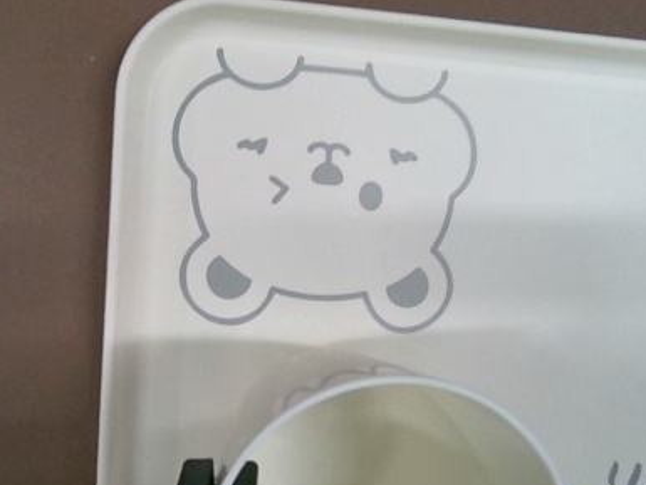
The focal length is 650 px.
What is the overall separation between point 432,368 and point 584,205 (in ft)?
0.263

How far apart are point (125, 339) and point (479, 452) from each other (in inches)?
4.57

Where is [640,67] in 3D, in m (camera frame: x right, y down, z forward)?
(0.111, -0.061, 0.243)

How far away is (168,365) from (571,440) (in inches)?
5.87

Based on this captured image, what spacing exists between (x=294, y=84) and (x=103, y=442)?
133 millimetres

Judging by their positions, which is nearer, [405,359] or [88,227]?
[88,227]

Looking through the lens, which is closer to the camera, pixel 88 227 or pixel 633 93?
pixel 88 227

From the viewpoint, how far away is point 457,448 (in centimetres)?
20.5

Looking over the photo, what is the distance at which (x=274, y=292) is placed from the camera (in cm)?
21.9

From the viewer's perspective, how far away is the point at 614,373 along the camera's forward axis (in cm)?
24.7

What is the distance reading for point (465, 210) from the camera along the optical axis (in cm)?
23.3

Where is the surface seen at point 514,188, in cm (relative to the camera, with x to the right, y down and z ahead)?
(6.7, -1.8, 23.7)

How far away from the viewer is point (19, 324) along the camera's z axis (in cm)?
20.4

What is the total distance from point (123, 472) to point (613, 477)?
178 mm

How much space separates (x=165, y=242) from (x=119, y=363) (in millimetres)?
42

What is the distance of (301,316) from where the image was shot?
0.221 metres

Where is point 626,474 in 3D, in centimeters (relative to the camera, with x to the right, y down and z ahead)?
(11.3, 8.6, 24.8)

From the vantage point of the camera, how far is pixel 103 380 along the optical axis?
0.199 metres

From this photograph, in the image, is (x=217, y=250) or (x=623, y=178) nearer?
(x=217, y=250)

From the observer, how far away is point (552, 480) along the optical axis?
0.163 meters

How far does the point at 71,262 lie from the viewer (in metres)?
0.208
